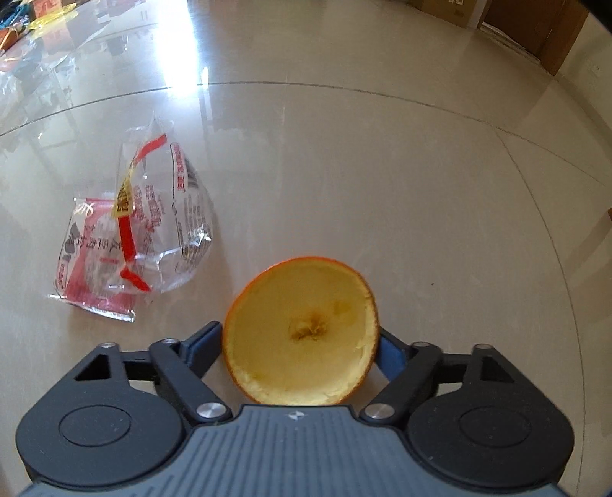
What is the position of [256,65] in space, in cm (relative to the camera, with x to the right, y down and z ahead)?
(-5.1, -19.6, 22.6)

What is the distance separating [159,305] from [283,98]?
0.184 metres

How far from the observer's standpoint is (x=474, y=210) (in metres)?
0.190

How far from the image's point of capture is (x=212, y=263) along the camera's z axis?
145 mm

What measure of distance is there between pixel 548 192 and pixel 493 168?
3.91 inches

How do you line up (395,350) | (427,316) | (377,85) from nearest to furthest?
1. (395,350)
2. (427,316)
3. (377,85)

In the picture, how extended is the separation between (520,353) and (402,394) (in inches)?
6.05

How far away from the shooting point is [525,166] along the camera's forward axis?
0.241 m

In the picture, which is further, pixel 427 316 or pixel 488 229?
pixel 488 229

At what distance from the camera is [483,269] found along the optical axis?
170mm

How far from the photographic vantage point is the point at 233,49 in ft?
0.780

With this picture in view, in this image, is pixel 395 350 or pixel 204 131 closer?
pixel 395 350

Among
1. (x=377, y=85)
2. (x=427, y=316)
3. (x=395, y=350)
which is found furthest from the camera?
(x=377, y=85)

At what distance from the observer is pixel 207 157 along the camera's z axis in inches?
6.76

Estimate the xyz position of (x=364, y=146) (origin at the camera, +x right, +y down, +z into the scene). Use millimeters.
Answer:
(41, -89, 196)

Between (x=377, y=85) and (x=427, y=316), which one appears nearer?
(x=427, y=316)

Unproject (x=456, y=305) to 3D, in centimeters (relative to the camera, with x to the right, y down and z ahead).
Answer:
(9.0, 2.5, 15.6)

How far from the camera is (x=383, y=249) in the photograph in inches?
6.42

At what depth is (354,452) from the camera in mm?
46

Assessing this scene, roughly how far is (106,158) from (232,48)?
0.625 ft

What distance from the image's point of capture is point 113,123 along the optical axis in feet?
0.572

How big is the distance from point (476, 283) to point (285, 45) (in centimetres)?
31.2

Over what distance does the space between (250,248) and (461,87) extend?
36.1cm
